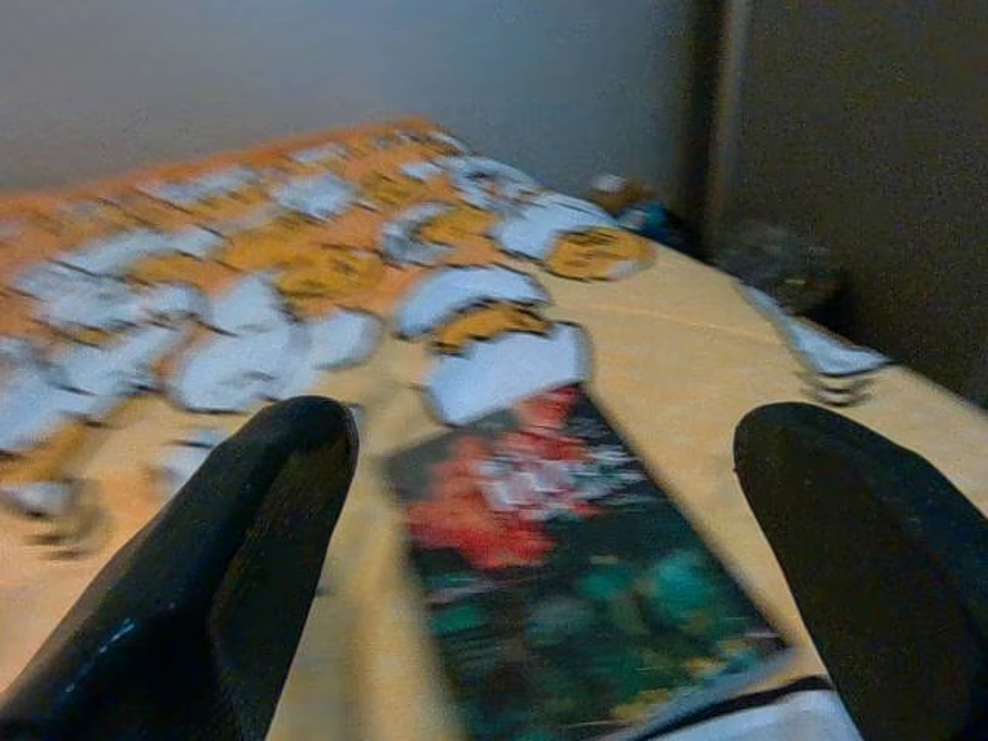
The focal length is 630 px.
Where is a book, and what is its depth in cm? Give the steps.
Location: (588, 618)
Edge pixels: (431, 633), (689, 524)
Apparent size = √((689 − 431)² + (633 − 524)²) = 280 px
Actual size ≈ 14.0 cm
Depth = focal length × actual size ÷ apparent size = 630 × 14.0 ÷ 280 = 31.5 cm
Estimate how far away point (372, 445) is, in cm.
41.0
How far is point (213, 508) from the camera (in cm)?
6.7
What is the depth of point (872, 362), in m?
0.434
